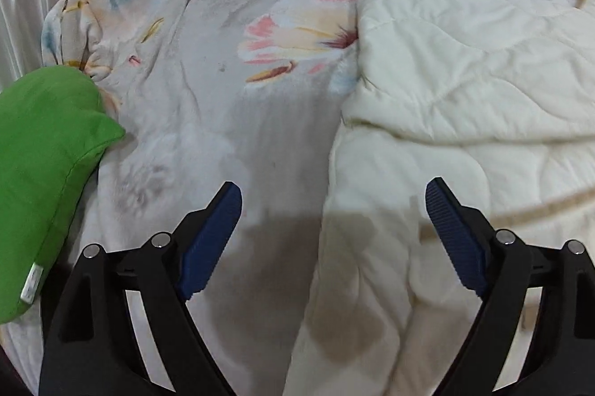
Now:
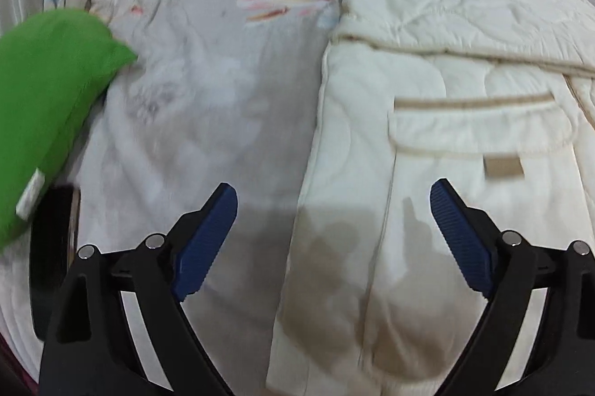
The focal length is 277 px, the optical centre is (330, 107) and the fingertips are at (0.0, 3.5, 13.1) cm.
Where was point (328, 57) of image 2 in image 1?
[338, 153]
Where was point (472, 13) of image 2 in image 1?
[525, 77]
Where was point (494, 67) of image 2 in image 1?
[549, 150]
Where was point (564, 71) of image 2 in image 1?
out of view
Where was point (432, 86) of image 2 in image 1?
[472, 195]
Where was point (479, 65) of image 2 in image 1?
[533, 152]
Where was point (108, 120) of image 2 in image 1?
[99, 208]
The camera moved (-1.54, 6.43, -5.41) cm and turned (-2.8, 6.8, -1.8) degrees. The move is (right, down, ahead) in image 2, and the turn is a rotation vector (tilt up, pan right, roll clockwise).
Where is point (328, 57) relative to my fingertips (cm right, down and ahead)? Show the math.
Match in image 1: (338, 153)
Lens distortion: small
Corrected for the turn = (338, 153) rotated by (2.8, -6.8, 1.8) degrees = (304, 139)
Parallax in y = 139 − 57 = 82 px
Pixels from centre = 139 − 107 = 32 px
Depth = (focal length × move down − pixels from centre × move ahead) / parallax = (277 × 6.43 − 32 × (-5.41)) / 82 = (1781.11 − (-173.12)) / 82 = 1954.23 / 82 = 23.8 cm
Right of the camera = (x − centre x) × depth / focal length = (328 − 330) × 23.8 / 277 = -0.2 cm
Down from the camera = (y − centre y) × depth / focal length = (57 − 107) × 23.8 / 277 = -4.3 cm
From the fingertips = (right, down, depth) − fingertips = (-0.2, -4.3, 23.8) − (0.0, 3.5, 13.1) = (-0.2, -7.8, 10.7) cm
Between the fingers? no
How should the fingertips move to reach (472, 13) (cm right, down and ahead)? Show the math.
Match in image 1: (525, 77)
Lens distortion: too large to triangulate
Depth ≈ 23.3 cm
Right of the camera ≈ 13.8 cm
Down from the camera ≈ -9.2 cm
From the fingertips = (right, down, depth) − fingertips = (13.8, -9.2, 23.3) − (0.0, 3.5, 13.1) = (13.8, -12.7, 10.2) cm
Between the fingers? no
